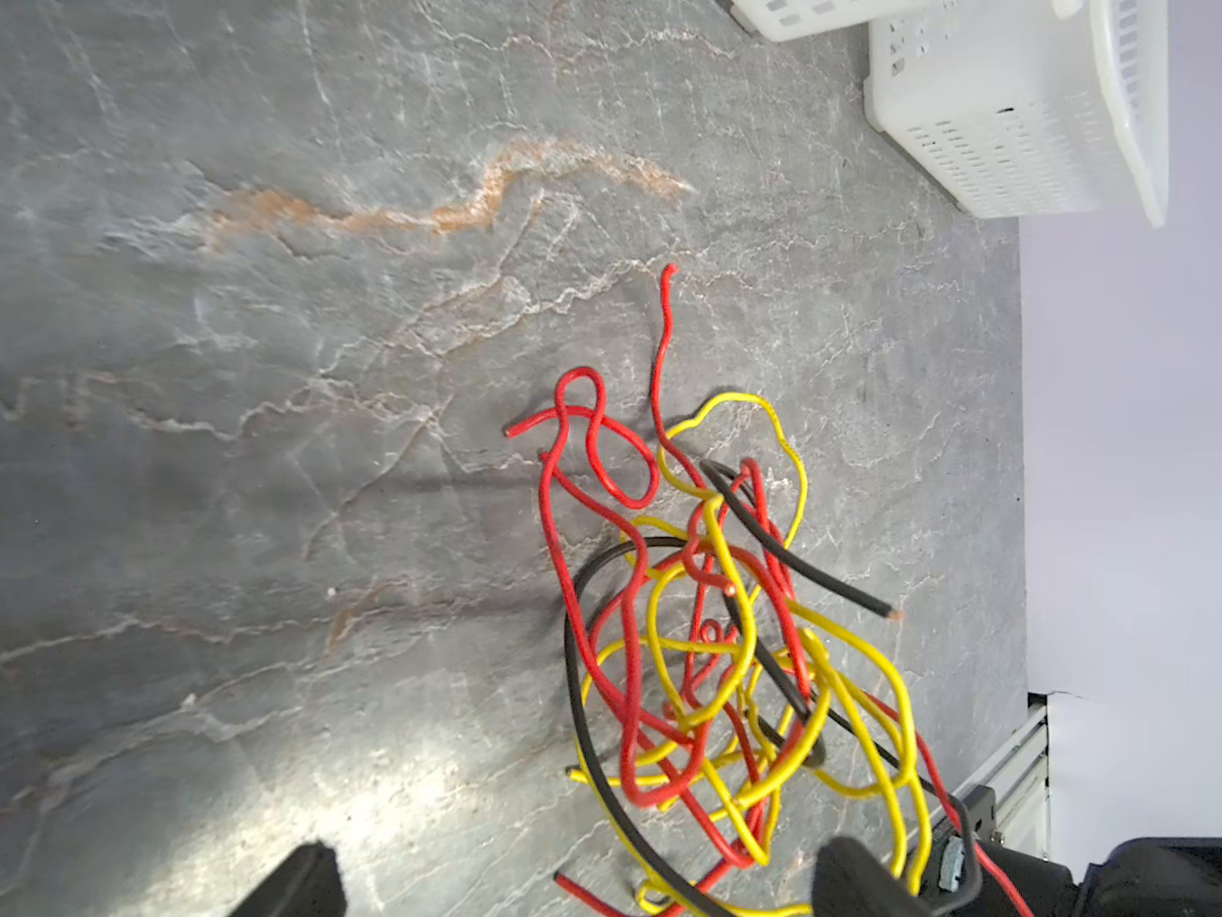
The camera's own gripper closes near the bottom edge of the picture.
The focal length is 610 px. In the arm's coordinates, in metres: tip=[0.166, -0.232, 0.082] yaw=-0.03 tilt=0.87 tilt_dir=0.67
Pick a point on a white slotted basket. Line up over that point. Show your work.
White slotted basket: pixel (1021, 92)
Going straight down, the gripper lands at: (360, 772)
Error right in the picture ≈ 0.275 m
Error up in the picture ≈ 0.251 m
Picture right, in the arm's axes = (cos(yaw), sin(yaw)) = (cos(-0.03), sin(-0.03)) = (1.000, -0.030)
Picture up, in the arm's axes = (-sin(yaw), cos(yaw)) = (0.030, 1.000)
Move = error right × picture right + error up × picture up = 0.275 × (1.000, -0.030) + 0.251 × (0.030, 1.000) = (0.283, 0.243) m
Goal = tip + move = (0.166, -0.232) + (0.283, 0.243) = (0.449, 0.011) m
Length of the move = √(0.283² + 0.243²) = 0.373 m
Lined up before the move (within 0.02 m)? 0.373 ≥ 0.02, so no
